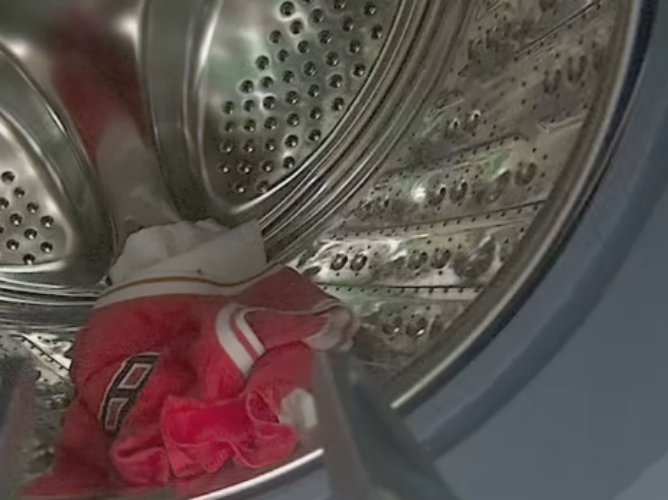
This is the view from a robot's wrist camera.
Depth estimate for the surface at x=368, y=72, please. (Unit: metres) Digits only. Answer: 0.549
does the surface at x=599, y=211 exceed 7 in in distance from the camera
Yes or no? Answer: yes
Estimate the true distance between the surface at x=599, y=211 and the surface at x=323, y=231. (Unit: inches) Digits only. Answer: 13.4
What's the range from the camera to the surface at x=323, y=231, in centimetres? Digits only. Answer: 54.7
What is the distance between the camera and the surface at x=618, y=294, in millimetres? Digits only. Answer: 207
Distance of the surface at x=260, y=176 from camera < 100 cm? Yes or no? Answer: yes
